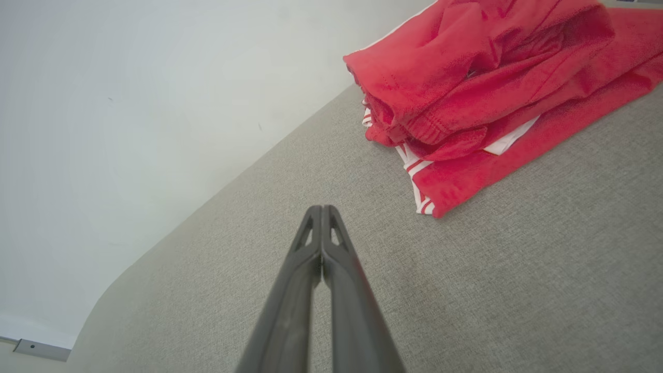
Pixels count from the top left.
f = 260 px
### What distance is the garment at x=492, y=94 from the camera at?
6.4 in

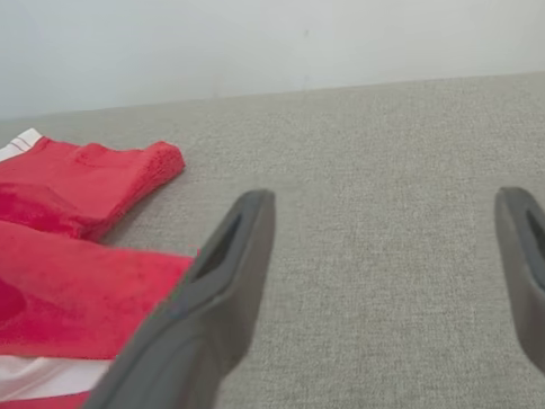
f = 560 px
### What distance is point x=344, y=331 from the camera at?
9.2 in

